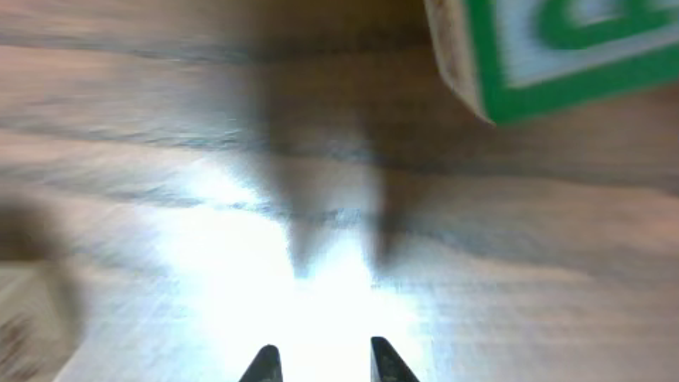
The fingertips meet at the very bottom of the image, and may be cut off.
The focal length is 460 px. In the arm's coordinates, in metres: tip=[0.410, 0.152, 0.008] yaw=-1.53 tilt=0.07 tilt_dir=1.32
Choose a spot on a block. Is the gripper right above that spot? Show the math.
Block: at (562, 31)
Going straight down, the gripper lands at: (315, 327)
Gap right in the picture ≈ 0.029 m
Gap up in the picture ≈ 0.068 m
Picture right, in the arm's axes = (cos(yaw), sin(yaw)) = (cos(-1.53), sin(-1.53)) = (0.041, -0.999)
Picture up, in the arm's axes = (-sin(yaw), cos(yaw)) = (0.999, 0.041)
Move = gap right × picture right + gap up × picture up = 0.029 × (0.041, -0.999) + 0.068 × (0.999, 0.041) = (0.069, -0.026) m
New position = tip + move = (0.410, 0.152) + (0.069, -0.026) = (0.479, 0.126) m
Length of the move = √(0.069² + (-0.026)²) = 0.074 m
Lined up (within 0.02 m)? 0.074 ≥ 0.02, so no
